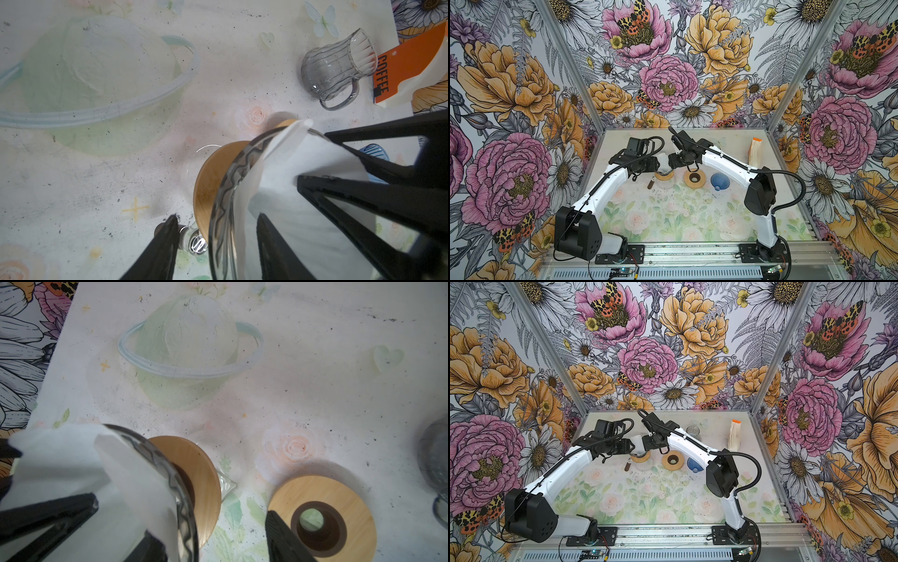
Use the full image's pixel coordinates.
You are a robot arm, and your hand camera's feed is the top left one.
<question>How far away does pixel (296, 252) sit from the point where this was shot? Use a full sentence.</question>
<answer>In this image, the depth of pixel (296, 252) is roughly 121 mm.</answer>
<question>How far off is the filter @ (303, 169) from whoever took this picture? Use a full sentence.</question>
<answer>The filter @ (303, 169) is at a depth of 114 mm.</answer>
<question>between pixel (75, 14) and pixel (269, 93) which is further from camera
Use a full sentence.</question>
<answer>Given pixel (75, 14) and pixel (269, 93), the farther one from the lens is pixel (269, 93).</answer>
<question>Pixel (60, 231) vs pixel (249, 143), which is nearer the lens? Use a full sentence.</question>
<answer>Of pixel (60, 231) and pixel (249, 143), the one in front from the camera's view is pixel (249, 143).</answer>
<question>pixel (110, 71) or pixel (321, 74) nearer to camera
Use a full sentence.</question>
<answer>From the camera's viewpoint, the closer of pixel (110, 71) and pixel (321, 74) is pixel (110, 71).</answer>
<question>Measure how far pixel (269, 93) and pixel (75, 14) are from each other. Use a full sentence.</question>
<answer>distance from pixel (269, 93) to pixel (75, 14) is roughly 329 mm</answer>
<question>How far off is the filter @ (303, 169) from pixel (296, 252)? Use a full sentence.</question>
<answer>From pixel (296, 252) to the filter @ (303, 169) it is 61 mm.</answer>
